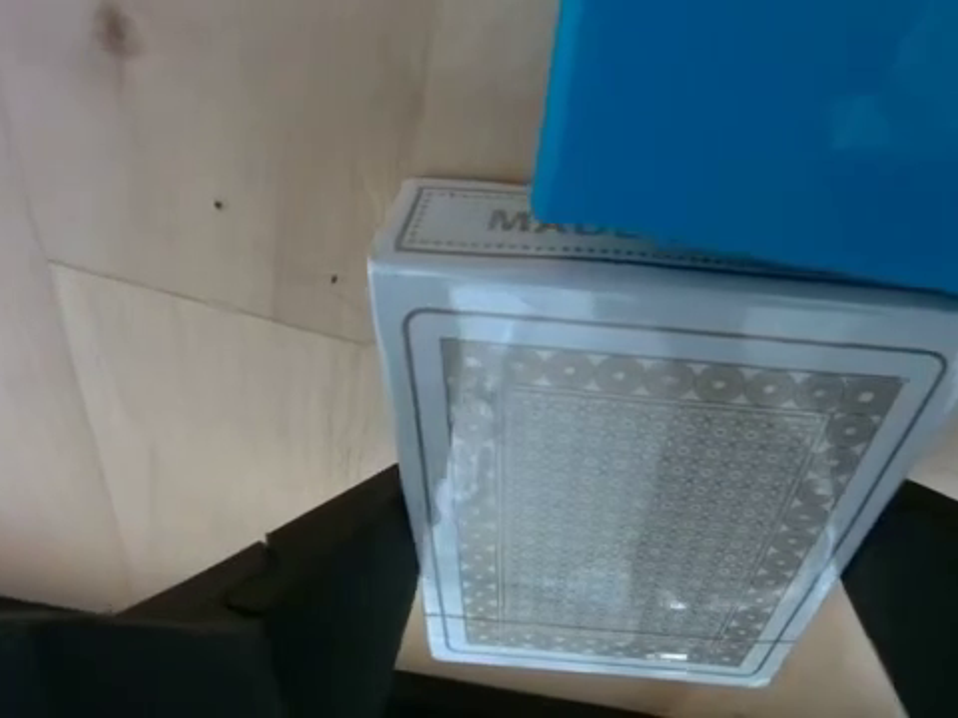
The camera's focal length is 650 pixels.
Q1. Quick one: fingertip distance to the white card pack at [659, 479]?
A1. About 29 millimeters.

